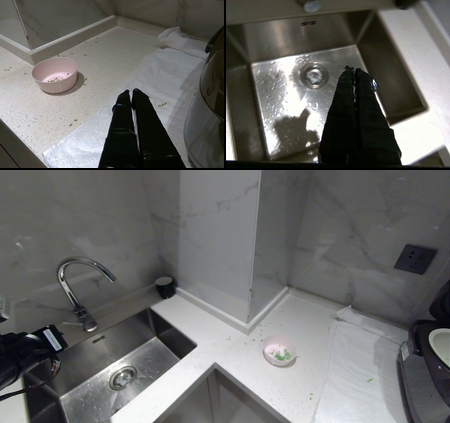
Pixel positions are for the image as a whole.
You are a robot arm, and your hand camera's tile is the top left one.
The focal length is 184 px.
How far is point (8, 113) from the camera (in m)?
0.434
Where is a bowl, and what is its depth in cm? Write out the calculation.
Position in the image: (54, 74)
Edges: (32, 76), (77, 74)
Size in the image = √((77 − 32)² + (76 − 74)²) = 45 px
Actual size ≈ 11.8 cm
Depth = focal length × actual size ÷ size in the image = 184 × 11.8 ÷ 45 = 48.2 cm
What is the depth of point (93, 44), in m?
0.674
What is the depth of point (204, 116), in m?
0.223
